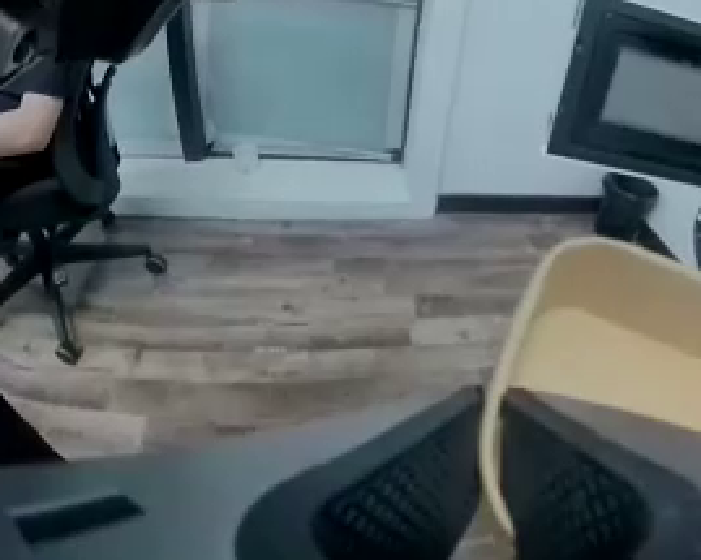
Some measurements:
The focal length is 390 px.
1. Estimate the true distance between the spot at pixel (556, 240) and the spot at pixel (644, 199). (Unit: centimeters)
40.7
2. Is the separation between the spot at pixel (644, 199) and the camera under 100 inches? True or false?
True.
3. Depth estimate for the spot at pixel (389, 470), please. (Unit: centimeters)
8.4
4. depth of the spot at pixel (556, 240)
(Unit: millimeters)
1409
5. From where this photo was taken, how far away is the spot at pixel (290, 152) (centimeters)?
167.6
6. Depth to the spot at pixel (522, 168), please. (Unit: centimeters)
138.4
